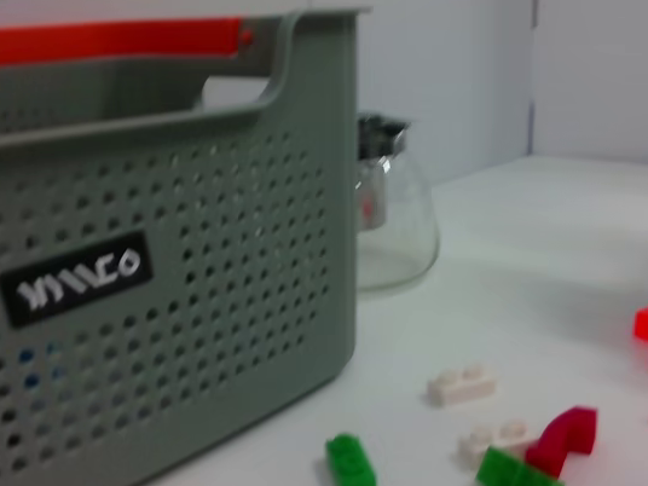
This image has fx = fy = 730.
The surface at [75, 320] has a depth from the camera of 0.274 metres.
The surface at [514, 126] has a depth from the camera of 0.969 metres.
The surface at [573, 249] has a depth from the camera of 0.613 metres.
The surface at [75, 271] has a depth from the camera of 0.271 metres.
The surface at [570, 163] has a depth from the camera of 0.935 metres.
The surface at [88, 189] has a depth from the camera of 0.269 metres.
